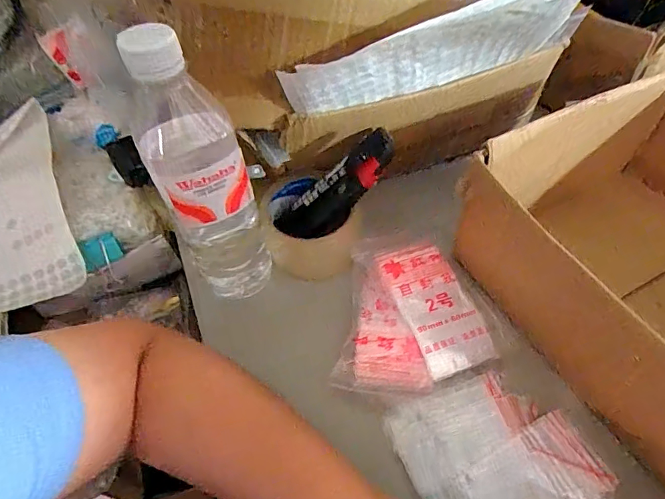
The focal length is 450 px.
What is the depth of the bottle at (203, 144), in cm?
33.1
